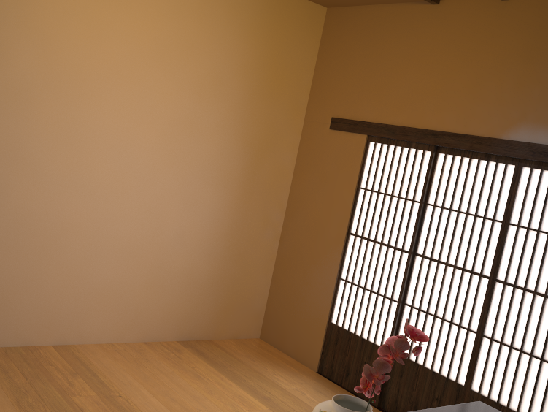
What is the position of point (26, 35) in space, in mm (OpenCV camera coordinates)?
(-1639, -1129, 4213)

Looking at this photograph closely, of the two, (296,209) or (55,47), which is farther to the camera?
(296,209)

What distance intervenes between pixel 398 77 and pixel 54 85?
2.57 m

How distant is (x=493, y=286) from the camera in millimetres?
4317

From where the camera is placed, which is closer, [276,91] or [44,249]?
[44,249]

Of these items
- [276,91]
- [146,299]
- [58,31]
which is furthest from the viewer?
[276,91]

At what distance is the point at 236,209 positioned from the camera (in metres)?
5.56

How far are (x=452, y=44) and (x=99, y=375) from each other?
3409mm

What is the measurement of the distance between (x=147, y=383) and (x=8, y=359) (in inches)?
37.6

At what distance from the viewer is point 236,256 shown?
567cm

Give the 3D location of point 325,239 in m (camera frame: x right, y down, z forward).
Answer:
(0.44, 0.28, 5.49)

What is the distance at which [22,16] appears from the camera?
4.17m

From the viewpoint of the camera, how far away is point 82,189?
4670 mm

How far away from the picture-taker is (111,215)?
15.9 ft

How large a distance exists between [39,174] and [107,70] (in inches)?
34.9

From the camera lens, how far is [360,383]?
5.56ft

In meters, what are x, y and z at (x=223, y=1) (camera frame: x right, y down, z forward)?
(-0.40, -1.62, 5.09)

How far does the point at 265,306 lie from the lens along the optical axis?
5.99 m

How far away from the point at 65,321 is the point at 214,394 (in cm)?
126

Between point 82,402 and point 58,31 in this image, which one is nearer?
point 82,402

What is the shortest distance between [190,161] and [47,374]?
194cm

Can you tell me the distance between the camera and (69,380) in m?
4.23

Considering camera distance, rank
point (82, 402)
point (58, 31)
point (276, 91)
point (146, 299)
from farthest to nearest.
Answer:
point (276, 91) > point (146, 299) > point (58, 31) > point (82, 402)
